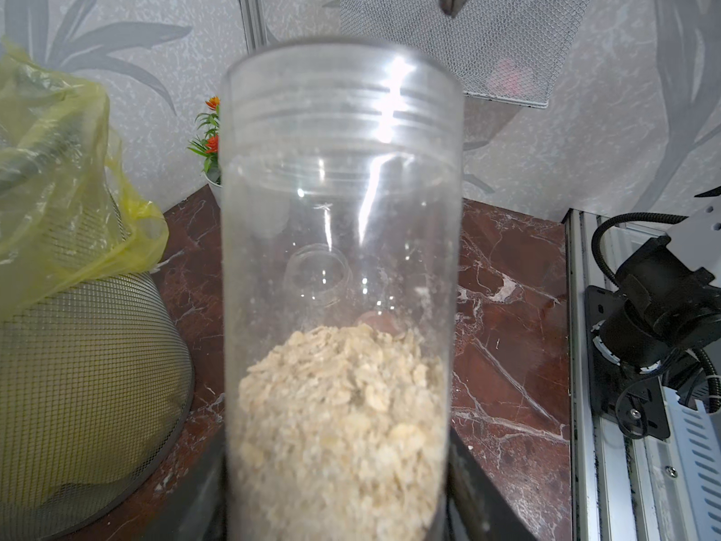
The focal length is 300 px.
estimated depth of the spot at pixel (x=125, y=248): 20.0 cm
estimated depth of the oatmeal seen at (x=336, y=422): 5.9 cm
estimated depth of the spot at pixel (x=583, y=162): 58.5 cm
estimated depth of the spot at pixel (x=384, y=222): 6.1 cm
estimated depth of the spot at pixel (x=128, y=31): 46.2 cm
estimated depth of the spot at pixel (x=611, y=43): 47.7 cm
